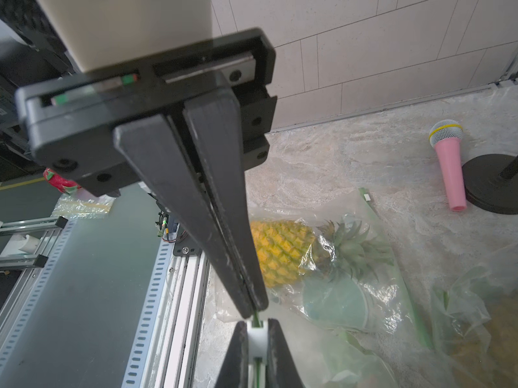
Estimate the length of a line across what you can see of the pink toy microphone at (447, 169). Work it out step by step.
Physical size ≈ 16.6 cm
Endpoints: (445, 119), (449, 206)
Size in pixels = √((449 − 445)² + (206 − 119)²) = 87 px
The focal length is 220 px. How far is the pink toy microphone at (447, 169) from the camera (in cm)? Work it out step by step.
Depth = focal length × physical size ÷ size in pixels = 220 × 16.6 ÷ 87 = 42.0 cm
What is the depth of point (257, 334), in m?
0.08
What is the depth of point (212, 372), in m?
0.38
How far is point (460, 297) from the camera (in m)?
0.25
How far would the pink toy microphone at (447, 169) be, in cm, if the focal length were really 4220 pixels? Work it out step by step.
Depth = focal length × physical size ÷ size in pixels = 4220 × 16.6 ÷ 87 = 805.2 cm
